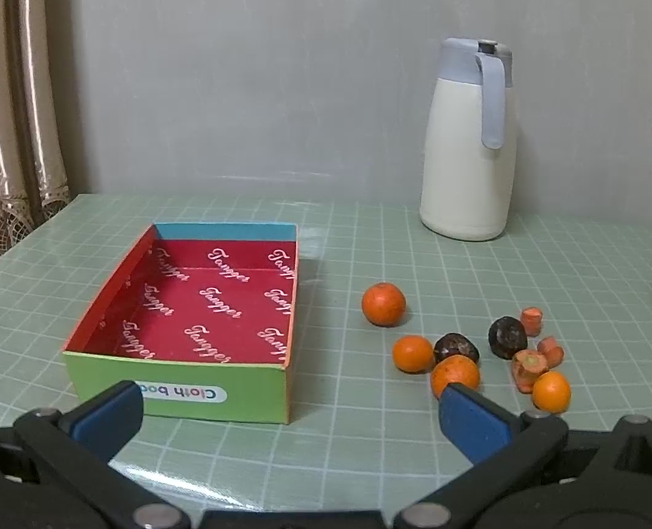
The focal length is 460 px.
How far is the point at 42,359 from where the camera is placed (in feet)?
1.160

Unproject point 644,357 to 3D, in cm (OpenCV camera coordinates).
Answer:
(33.0, 9.2, 37.9)

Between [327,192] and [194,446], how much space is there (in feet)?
1.750

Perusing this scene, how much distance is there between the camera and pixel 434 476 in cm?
27.2

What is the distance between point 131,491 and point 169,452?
0.818ft

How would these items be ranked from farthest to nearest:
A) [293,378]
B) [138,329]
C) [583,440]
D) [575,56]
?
[575,56]
[138,329]
[293,378]
[583,440]

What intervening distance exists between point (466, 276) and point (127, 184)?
619mm

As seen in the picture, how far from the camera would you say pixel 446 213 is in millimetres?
596

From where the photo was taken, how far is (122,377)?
11.32 inches

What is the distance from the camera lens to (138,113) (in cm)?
72.5

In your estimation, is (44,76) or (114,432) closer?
(114,432)

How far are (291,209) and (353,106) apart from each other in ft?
0.625

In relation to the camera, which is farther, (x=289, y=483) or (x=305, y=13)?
(x=305, y=13)

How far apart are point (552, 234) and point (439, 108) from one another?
0.264 m

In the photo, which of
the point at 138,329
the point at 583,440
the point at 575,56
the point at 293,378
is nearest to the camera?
the point at 583,440

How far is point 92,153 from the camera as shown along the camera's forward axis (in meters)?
0.766

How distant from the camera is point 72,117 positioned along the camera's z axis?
73.5 cm

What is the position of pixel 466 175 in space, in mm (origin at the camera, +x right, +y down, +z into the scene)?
(180, -114, 559)

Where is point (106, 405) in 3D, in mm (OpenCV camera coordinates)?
(-56, 36, 103)

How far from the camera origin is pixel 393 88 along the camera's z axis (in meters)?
0.667

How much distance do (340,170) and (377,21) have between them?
0.251 metres

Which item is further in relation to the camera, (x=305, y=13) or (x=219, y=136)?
(x=219, y=136)

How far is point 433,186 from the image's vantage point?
0.598m
